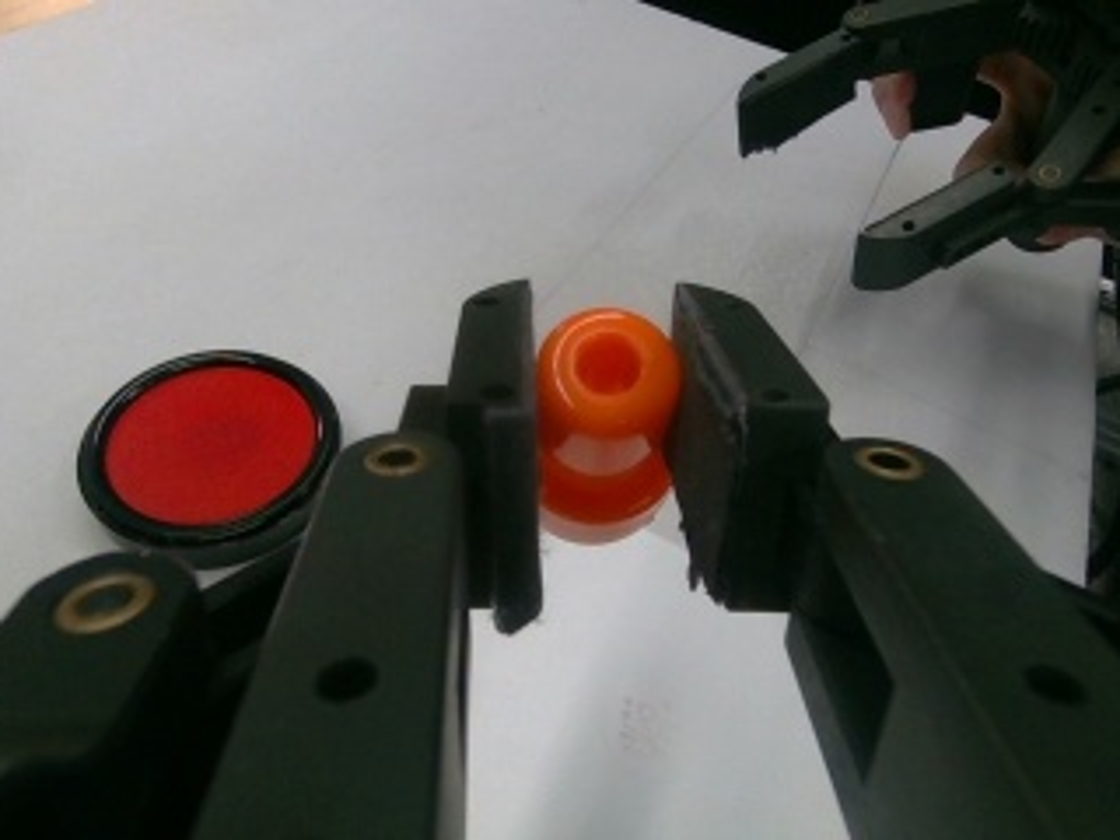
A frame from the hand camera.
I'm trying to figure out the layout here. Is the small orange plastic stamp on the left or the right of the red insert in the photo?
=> Right.
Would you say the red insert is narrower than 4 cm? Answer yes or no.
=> No.
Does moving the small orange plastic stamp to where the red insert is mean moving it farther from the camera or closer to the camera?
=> Farther.
